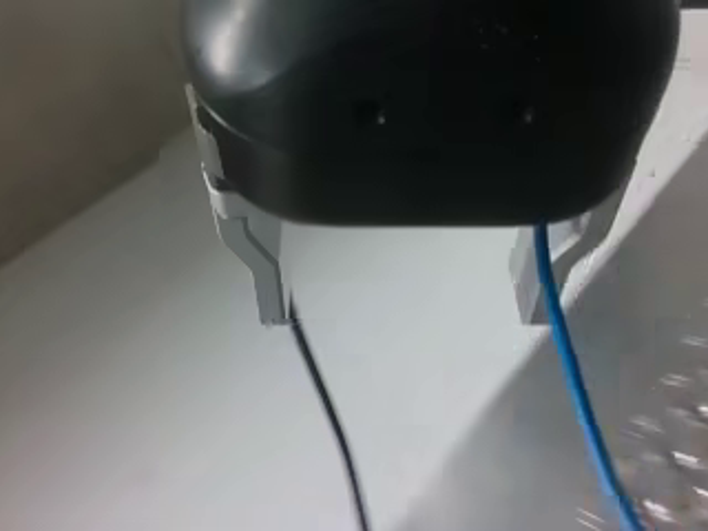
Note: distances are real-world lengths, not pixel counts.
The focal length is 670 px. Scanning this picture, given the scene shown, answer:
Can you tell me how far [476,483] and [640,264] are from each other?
0.120 metres

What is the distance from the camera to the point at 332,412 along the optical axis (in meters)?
0.268

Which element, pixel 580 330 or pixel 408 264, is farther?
pixel 408 264

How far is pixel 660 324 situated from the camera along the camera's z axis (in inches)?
9.69

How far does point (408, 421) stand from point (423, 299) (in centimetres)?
7.0

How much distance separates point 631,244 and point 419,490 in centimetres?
14.2

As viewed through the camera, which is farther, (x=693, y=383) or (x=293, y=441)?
(x=293, y=441)

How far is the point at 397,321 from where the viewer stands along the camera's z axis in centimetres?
29.7

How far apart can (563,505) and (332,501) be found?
0.257ft

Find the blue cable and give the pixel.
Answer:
[574, 372]

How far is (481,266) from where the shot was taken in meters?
0.310

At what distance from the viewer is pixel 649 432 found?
8.38 inches

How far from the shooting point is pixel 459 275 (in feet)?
1.017

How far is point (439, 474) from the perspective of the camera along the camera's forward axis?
8.78 inches

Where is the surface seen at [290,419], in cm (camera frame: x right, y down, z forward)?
(-2.6, 6.4, 27.8)

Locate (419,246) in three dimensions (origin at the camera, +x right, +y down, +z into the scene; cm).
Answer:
(3.3, -0.9, 33.9)

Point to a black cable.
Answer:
[337,428]

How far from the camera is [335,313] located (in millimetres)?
316
